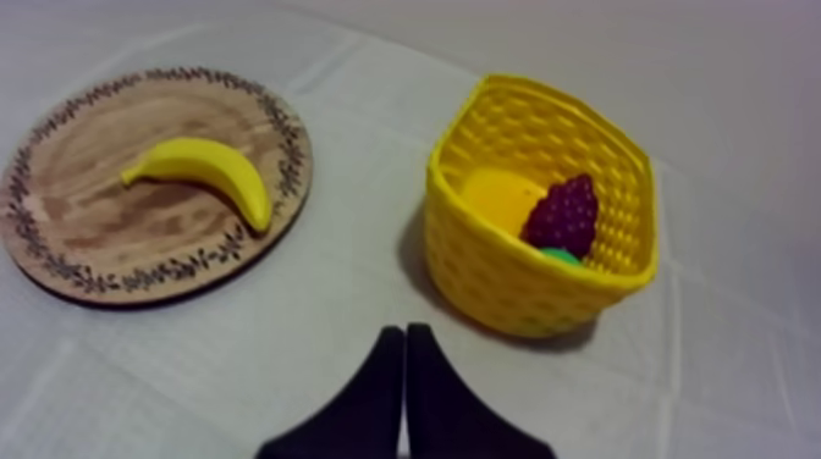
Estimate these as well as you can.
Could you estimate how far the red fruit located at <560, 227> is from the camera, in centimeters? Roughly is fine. The red fruit located at <560, 227> sits about 39 centimeters away.
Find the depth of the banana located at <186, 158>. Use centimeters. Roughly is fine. The depth is 35 centimeters.
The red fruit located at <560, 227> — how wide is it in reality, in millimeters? Looks like 53 millimeters.
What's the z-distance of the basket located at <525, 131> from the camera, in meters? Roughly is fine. Roughly 0.45 meters from the viewpoint.
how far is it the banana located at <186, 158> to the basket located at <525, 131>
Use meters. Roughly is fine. Around 0.31 meters, point to point.
